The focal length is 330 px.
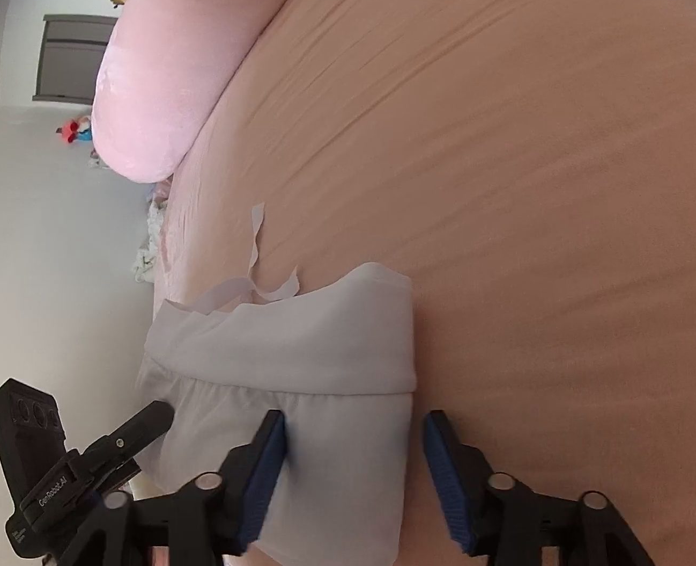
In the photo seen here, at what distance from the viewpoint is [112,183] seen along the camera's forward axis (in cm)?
181.1

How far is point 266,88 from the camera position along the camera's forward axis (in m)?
0.351

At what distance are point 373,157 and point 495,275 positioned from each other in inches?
3.64

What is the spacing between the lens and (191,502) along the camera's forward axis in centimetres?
5.7

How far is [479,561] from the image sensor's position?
2.99 inches

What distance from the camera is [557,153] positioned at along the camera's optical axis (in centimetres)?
8.5

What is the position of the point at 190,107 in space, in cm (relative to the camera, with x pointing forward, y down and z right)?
(66.5, -44.7, -38.6)

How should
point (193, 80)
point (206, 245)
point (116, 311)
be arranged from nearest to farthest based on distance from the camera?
point (206, 245) → point (193, 80) → point (116, 311)

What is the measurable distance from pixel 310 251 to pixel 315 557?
0.155 m

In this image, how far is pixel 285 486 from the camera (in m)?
0.104

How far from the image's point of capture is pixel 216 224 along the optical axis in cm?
38.2

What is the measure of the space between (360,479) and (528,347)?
0.071 meters

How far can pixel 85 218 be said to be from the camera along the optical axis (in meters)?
1.622

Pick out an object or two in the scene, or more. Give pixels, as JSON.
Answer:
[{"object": "gathered band", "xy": [305, 334]}]

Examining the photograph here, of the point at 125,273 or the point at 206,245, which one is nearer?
the point at 206,245

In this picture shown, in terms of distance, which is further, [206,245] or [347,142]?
[206,245]

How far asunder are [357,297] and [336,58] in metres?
0.214

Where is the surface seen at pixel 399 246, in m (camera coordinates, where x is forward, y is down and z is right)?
(0.135, -0.015, 0.021)
